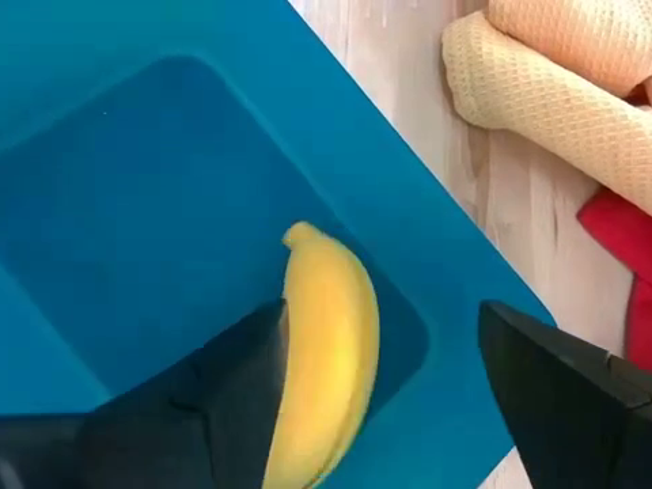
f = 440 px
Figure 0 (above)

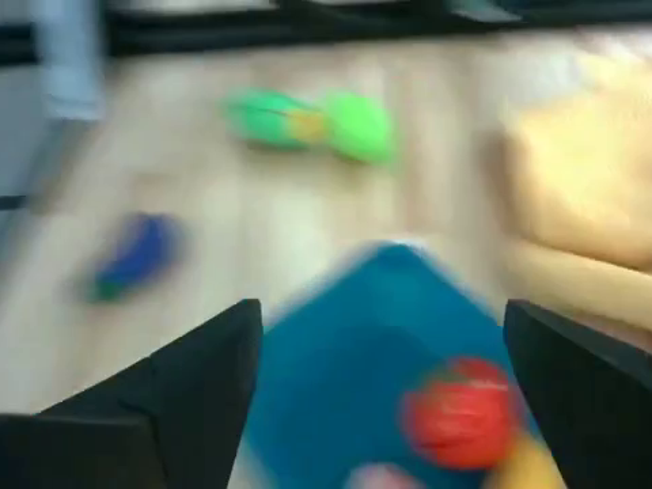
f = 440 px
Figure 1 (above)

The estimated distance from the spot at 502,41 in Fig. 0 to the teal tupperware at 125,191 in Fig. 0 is 167 millimeters.
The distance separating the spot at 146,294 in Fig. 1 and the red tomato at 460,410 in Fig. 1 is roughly 221 millimeters.
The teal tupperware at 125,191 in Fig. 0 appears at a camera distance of 172 millimeters.
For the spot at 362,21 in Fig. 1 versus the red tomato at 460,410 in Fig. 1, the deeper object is the spot at 362,21 in Fig. 1.
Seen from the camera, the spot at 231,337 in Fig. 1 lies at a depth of 85 millimeters.
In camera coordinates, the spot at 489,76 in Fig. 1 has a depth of 440 millimeters.
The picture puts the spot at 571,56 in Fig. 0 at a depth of 179 millimeters.
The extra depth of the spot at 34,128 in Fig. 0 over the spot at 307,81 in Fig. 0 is 27 millimeters.
